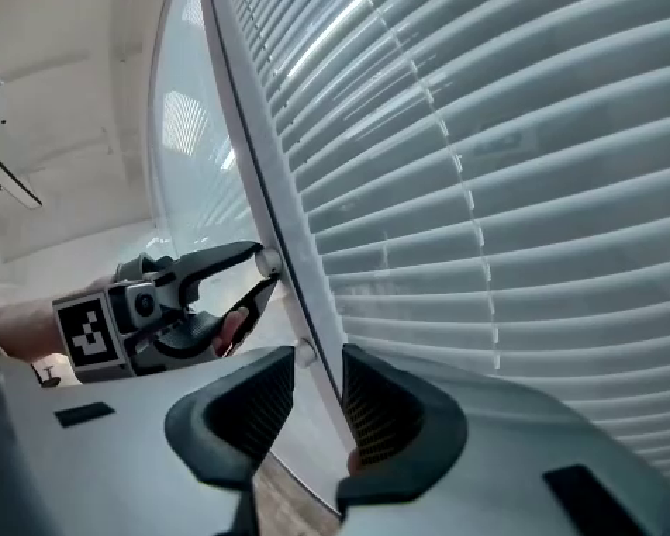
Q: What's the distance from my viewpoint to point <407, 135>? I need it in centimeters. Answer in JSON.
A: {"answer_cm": 12.0}
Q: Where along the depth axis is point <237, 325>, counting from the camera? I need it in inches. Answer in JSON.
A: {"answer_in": 6.6}
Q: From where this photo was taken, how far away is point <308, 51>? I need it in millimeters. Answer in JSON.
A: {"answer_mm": 134}
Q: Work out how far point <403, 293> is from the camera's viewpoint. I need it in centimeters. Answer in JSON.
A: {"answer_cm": 16.7}
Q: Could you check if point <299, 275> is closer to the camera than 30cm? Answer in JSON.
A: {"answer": true}
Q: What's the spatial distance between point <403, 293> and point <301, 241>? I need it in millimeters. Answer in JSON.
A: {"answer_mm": 112}
